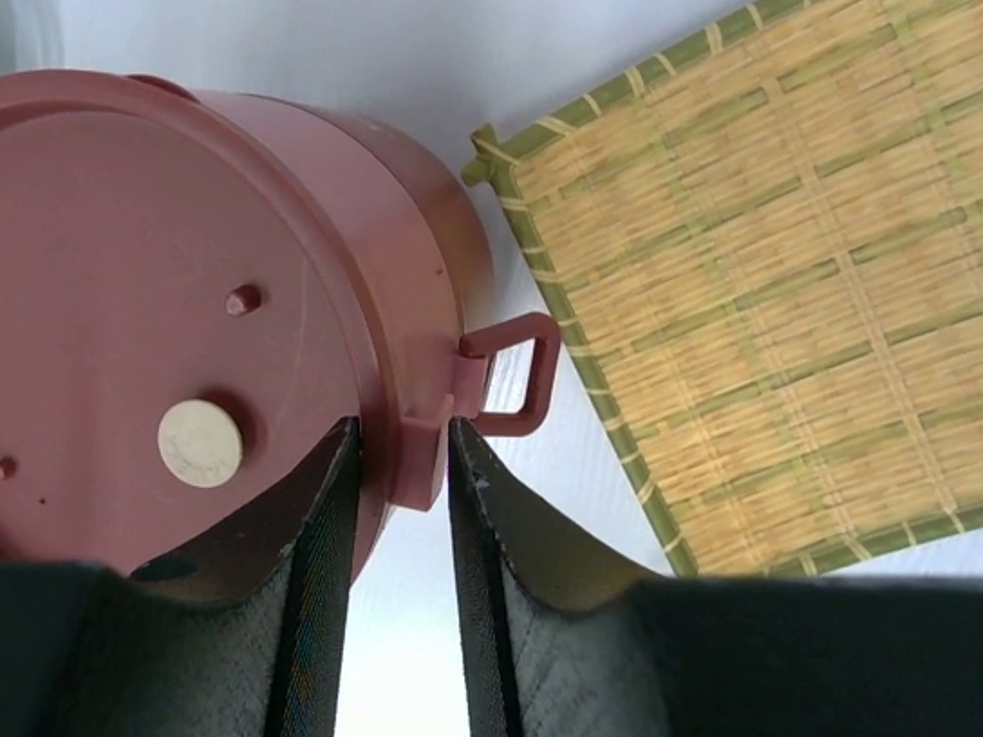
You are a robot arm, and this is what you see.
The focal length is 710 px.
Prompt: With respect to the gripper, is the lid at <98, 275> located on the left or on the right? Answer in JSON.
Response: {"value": "left"}

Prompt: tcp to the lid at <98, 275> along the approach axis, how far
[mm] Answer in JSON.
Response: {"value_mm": 34}

